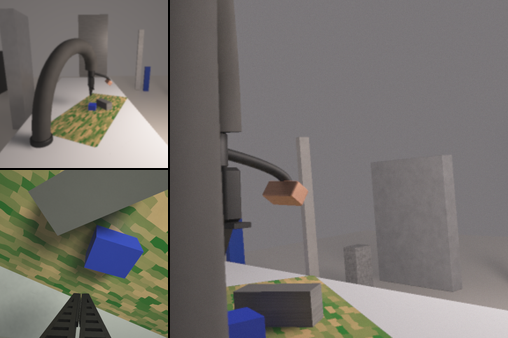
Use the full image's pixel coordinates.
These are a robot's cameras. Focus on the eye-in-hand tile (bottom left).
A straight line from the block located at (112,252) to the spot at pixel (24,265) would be 14 centimeters long.
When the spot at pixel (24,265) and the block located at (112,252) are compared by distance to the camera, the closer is the block located at (112,252).
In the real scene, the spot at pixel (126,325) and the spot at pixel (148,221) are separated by 24 centimeters, point to point.
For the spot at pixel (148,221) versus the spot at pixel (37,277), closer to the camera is the spot at pixel (148,221).
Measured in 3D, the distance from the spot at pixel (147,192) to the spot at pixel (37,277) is 20 centimeters.
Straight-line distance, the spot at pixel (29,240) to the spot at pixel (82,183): 12 centimeters.
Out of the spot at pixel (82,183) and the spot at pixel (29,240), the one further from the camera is the spot at pixel (29,240).
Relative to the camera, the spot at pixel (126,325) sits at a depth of 29 centimeters.
